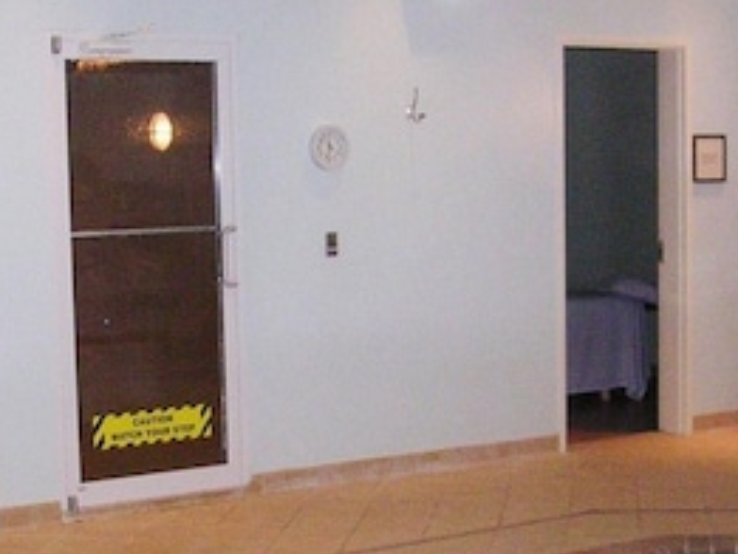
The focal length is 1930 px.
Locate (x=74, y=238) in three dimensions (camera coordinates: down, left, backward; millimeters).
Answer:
(-162, 1259, -8271)

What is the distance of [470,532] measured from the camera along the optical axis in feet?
26.1

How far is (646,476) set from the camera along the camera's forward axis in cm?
924

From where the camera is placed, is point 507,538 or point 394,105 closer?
point 507,538

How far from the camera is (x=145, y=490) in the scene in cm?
848

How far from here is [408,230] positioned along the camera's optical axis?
9.32m

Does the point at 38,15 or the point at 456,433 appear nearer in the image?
the point at 38,15

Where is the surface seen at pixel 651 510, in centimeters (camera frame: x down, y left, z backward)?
(102, -123, -835)

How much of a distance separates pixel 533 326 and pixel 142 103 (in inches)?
99.5

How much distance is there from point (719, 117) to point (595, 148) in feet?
9.60

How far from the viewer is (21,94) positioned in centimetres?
803

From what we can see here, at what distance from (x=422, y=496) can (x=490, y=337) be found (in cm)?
118

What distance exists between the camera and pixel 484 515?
8.31 meters

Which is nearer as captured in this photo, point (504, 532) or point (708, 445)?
point (504, 532)

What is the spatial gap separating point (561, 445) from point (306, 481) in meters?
1.64

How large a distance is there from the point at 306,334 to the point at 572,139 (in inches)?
196

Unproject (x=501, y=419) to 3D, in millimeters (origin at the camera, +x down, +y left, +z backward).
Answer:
(725, -675, -9760)

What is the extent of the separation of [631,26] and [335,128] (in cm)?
200

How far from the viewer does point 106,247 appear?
27.5ft

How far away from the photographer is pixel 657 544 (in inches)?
299

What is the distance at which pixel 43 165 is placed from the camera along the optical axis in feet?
26.6
